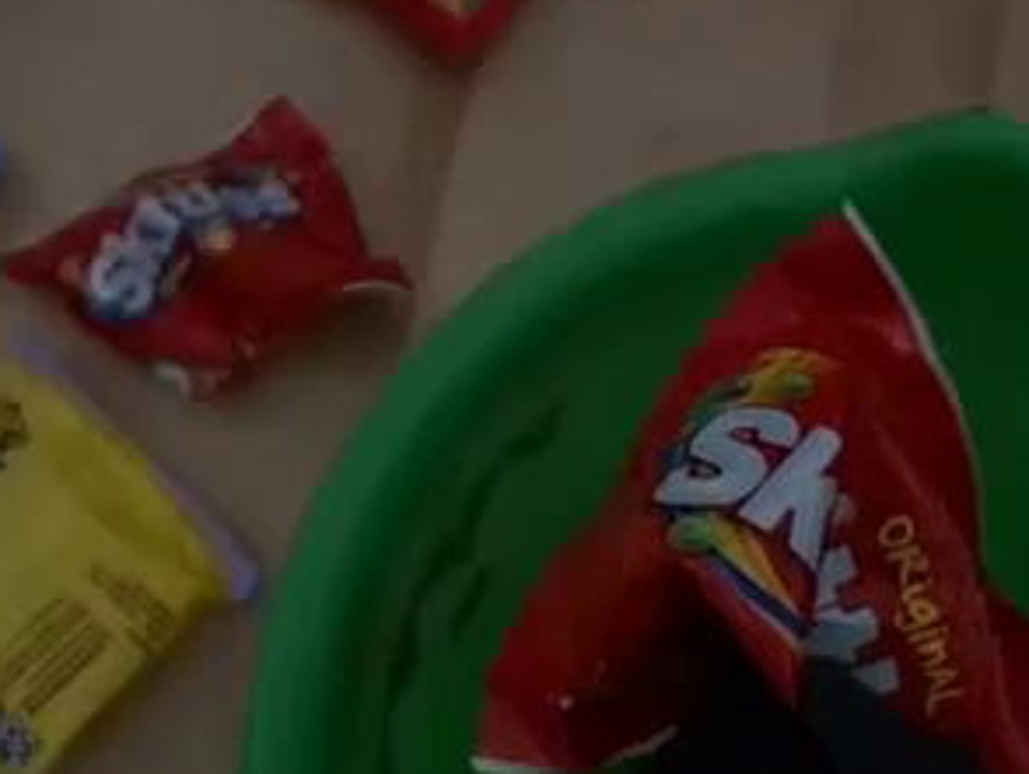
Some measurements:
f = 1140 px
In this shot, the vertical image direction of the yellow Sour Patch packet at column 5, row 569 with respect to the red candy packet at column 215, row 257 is down.
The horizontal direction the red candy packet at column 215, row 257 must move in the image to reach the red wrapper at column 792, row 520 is right.
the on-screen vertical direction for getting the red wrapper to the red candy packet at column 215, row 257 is up
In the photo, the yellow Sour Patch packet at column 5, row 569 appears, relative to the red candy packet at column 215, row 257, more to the left.
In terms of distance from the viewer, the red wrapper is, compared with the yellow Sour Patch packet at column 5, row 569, closer.
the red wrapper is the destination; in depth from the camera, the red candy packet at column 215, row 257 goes closer
